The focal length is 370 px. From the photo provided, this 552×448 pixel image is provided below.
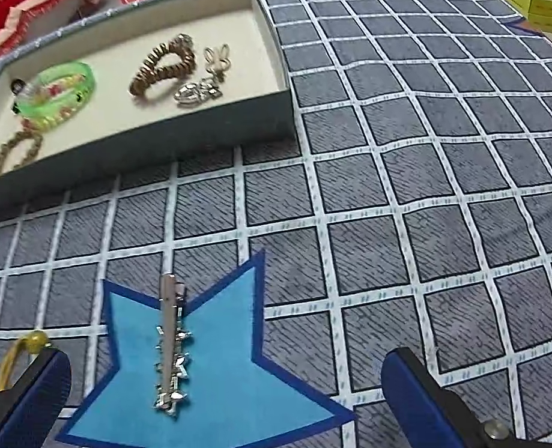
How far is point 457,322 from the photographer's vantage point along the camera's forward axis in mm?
147

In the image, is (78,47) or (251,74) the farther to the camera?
(78,47)

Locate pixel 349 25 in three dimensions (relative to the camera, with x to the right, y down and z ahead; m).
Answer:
(0.069, -0.174, 0.289)

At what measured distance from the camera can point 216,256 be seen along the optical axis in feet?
0.588

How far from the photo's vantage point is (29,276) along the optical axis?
0.186 m

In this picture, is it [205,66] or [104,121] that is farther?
[205,66]

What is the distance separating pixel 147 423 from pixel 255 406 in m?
0.049

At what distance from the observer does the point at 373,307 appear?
0.512 ft

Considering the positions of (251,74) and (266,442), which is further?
(251,74)

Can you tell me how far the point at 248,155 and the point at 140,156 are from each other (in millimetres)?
65

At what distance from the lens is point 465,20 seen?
287 mm

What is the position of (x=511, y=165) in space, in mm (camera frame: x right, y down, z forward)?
(144, -37, 189)

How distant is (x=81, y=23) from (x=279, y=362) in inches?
19.16

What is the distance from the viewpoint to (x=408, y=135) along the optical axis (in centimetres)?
20.8

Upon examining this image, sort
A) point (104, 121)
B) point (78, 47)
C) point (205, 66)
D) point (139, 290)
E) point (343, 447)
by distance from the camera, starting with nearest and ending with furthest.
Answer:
point (343, 447), point (139, 290), point (104, 121), point (205, 66), point (78, 47)

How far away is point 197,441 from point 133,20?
0.366 metres

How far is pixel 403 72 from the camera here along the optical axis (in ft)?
0.795

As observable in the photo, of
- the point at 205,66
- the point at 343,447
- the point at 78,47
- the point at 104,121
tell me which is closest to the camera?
the point at 343,447

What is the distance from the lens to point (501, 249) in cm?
16.3

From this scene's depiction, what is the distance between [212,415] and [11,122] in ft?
1.087

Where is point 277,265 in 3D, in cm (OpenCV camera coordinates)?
(0.1, 1.9, 17.3)

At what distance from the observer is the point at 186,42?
0.278m

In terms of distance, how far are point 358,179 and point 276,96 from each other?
61 millimetres
